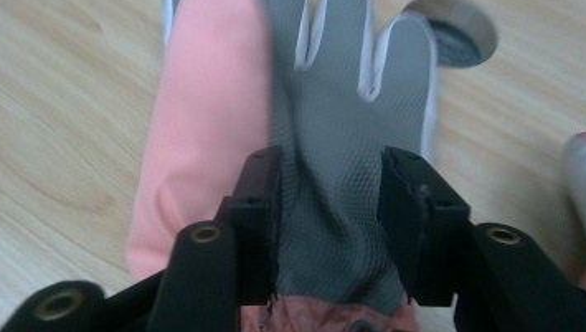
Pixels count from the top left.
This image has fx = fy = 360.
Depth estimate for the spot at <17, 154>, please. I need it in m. That's 0.151 metres.
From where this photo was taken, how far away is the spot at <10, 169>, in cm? Close to 14.8 centimetres.
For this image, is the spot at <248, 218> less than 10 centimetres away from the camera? Yes.
